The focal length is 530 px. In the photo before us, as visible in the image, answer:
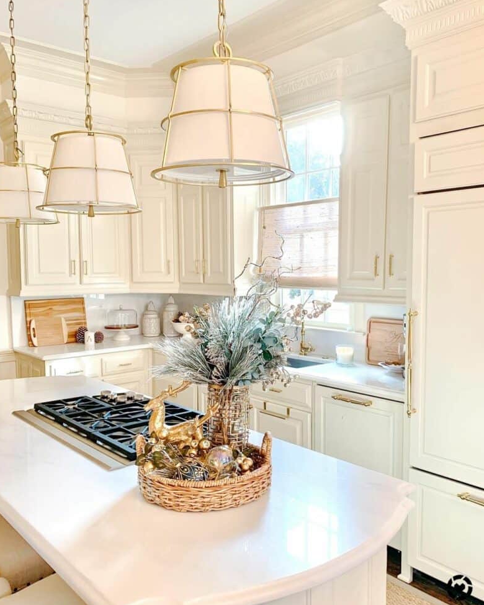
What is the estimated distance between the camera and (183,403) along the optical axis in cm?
391

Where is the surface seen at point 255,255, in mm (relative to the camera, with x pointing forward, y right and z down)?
(3980, 106, -357)

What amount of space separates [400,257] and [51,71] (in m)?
2.81

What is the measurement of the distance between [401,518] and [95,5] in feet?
9.97

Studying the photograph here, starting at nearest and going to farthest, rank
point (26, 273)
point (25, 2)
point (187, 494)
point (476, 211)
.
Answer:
point (187, 494) → point (476, 211) → point (25, 2) → point (26, 273)

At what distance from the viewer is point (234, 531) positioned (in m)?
1.20

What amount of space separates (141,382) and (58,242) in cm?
123

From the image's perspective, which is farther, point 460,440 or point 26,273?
point 26,273

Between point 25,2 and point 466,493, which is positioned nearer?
point 466,493

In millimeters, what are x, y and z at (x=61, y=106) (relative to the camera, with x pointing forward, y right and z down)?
(3886, -1336, -1453)

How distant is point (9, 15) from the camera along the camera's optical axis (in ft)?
10.1

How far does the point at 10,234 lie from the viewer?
388 centimetres

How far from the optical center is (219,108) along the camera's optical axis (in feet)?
3.68

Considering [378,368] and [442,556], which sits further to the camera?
[378,368]

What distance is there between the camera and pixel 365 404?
2681mm

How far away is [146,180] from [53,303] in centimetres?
123

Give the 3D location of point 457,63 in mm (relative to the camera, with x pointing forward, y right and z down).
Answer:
(2160, 881, -979)

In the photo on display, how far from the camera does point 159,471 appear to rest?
52.4 inches

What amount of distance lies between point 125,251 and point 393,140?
7.51 feet

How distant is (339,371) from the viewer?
10.1 feet

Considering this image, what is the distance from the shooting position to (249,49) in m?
3.52

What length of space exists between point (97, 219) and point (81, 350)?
1.03 m

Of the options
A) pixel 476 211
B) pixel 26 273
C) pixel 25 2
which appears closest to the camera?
pixel 476 211
